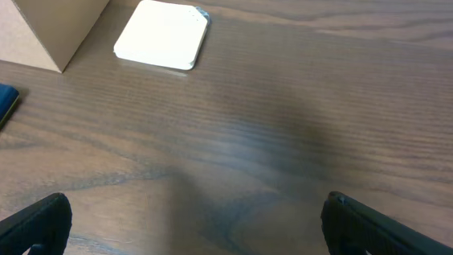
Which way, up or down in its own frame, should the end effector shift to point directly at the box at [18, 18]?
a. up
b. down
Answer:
a.
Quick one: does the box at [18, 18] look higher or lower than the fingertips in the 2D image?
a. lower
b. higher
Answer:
b.
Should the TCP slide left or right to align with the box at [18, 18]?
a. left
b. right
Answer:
a.
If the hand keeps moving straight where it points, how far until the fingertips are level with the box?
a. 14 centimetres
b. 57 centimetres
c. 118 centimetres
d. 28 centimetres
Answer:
a.
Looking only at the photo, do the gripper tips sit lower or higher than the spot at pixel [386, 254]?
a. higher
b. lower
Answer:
a.
